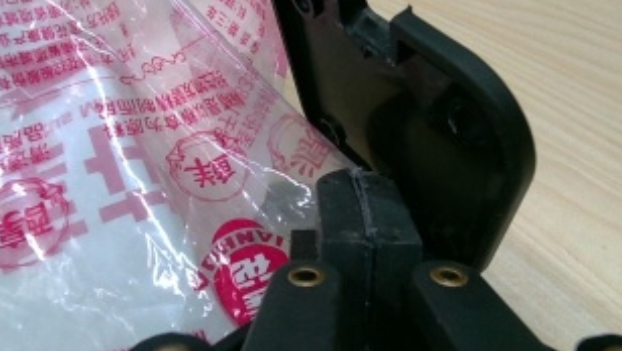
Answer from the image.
What's the depth of the spot at pixel [590, 230] in this frame? No need to be exact.
Answer:
I'd estimate 8 in.
What's the depth of the spot at pixel [524, 228] in this frame? No need to be exact.
Answer:
I'd estimate 9 in.
What's the depth of the spot at pixel [475, 65] in this frame? No need to be exact.
Answer:
I'd estimate 3 in.
What's the depth of the spot at pixel [392, 293] in this frame? No need to be exact.
Answer:
I'd estimate 3 in.
What's the depth of the spot at pixel [336, 279] in this frame? No need to be exact.
Answer:
I'd estimate 3 in.
What's the depth of the spot at pixel [372, 29] in this frame? No need to be exact.
Answer:
I'd estimate 3 in.
Tell me if the spot at pixel [505, 39] is nearer to the camera than 20 in.
Answer:
Yep.
Can you estimate how far the spot at pixel [505, 39] is from the spot at pixel [475, 65]? No need to be exact.
Answer:
10 in or so.
